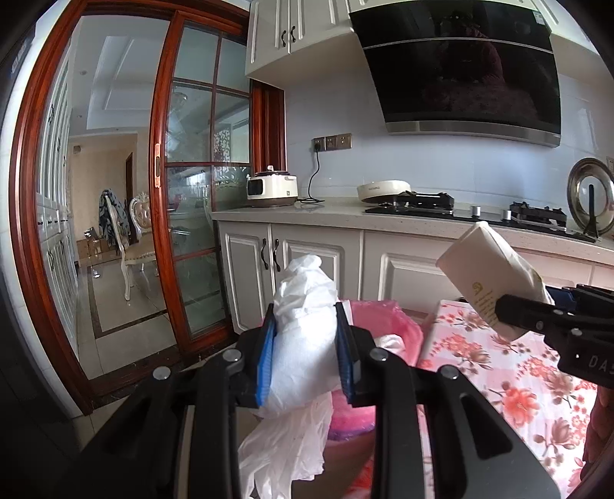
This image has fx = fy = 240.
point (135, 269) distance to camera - 216.6 centimeters.
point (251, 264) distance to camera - 103.8 centimeters.
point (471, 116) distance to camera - 71.0 centimeters.
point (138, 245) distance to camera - 215.7 centimeters.
